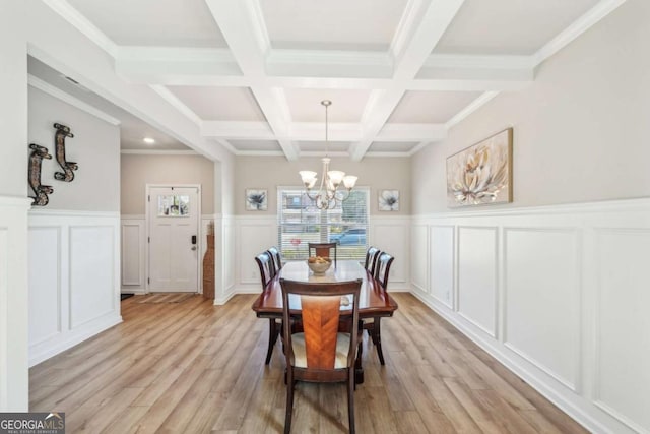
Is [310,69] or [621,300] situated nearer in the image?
[621,300]

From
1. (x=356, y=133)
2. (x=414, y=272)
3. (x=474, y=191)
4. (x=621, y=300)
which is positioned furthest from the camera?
(x=414, y=272)

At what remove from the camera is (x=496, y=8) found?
1778 millimetres

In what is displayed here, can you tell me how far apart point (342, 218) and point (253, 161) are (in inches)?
76.6

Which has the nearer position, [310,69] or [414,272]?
[310,69]

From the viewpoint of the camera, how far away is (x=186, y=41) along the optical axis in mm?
2146

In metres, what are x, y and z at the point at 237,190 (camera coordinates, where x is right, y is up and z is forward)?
(-1.60, 0.48, 5.32)

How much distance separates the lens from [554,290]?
2.16 metres

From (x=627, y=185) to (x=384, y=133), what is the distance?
261cm

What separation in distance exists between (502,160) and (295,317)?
2337 millimetres

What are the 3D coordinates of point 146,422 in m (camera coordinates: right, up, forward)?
(-1.18, -1.35, 1.92)

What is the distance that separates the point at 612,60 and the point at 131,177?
20.2ft

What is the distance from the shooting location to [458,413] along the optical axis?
2008mm

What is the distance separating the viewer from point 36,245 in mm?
2682

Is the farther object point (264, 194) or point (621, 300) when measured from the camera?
point (264, 194)

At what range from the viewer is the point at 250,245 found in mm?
5312

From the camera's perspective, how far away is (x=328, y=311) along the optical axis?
5.74 ft

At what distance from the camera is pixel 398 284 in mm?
5375

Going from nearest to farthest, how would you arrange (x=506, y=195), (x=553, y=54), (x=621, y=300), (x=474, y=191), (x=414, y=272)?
(x=621, y=300), (x=553, y=54), (x=506, y=195), (x=474, y=191), (x=414, y=272)

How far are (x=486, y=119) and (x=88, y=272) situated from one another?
4.66 metres

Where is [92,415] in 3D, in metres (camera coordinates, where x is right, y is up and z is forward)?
(-1.59, -1.36, 2.00)

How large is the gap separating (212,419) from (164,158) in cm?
450

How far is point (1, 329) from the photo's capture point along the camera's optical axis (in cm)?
141
